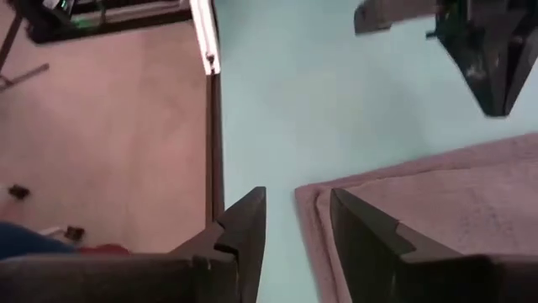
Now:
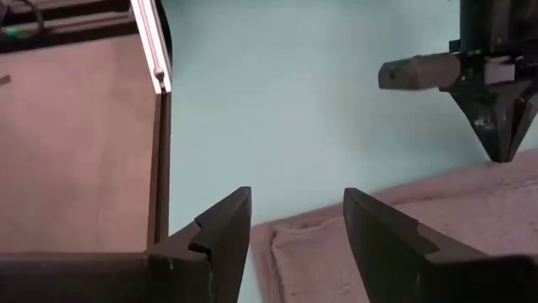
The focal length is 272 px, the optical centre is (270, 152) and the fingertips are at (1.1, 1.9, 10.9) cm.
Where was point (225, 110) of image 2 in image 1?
[270, 89]
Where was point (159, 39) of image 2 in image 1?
[211, 23]
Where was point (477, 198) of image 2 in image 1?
[498, 169]
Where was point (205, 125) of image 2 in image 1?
[252, 103]
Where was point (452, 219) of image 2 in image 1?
[478, 186]
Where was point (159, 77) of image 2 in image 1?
[210, 60]
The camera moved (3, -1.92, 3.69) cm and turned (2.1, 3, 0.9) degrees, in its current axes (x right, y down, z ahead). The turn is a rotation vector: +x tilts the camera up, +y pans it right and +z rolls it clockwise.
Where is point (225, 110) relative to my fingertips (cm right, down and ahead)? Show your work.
Same point in image 1: (270, 89)
Lens distortion: small
Corrected for the turn = (270, 89) rotated by (-2.1, -3, -0.9) degrees = (255, 99)
Shift in x = 255 - 225 = 30 px
Pixels from centre = 255 - 270 = -15 px
Depth = (focal length × move right - pixels from centre × move ahead) / shift = (272 × 3 - (-15) × 3.69) / 30 = (816 - (-55.35)) / 30 = 871.35 / 30 = 29.0 cm
Right of the camera = (x - centre x) × depth / focal length = (225 - 270) × 29.0 / 272 = -4.8 cm
Down from the camera = (y - centre y) × depth / focal length = (110 - 152) × 29.0 / 272 = -4.5 cm
From the fingertips = (right, down, depth) - fingertips = (-4.8, -4.5, 29.0) - (1.1, 1.9, 10.9) = (-5.9, -6.4, 18.1) cm
Between the fingers? no
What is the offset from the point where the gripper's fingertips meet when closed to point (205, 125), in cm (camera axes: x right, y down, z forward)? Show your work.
Same point in image 1: (252, 103)
Lens distortion: small
Corrected for the turn = (252, 103) rotated by (-2.1, -3, -0.9) degrees = (237, 113)
Shift in x = 237 - 205 = 32 px
Pixels from centre = 237 - 270 = -33 px
Depth = (focal length × move right - pixels from centre × move ahead) / shift = (272 × 3 - (-33) × 3.69) / 32 = (816 - (-121.77)) / 32 = 937.77 / 32 = 29.3 cm
Right of the camera = (x - centre x) × depth / focal length = (205 - 270) × 29.3 / 272 = -7.0 cm
Down from the camera = (y - centre y) × depth / focal length = (125 - 152) × 29.3 / 272 = -2.9 cm
From the fingertips = (right, down, depth) - fingertips = (-7.0, -2.9, 29.3) - (1.1, 1.9, 10.9) = (-8.1, -4.8, 18.4) cm
Between the fingers? no
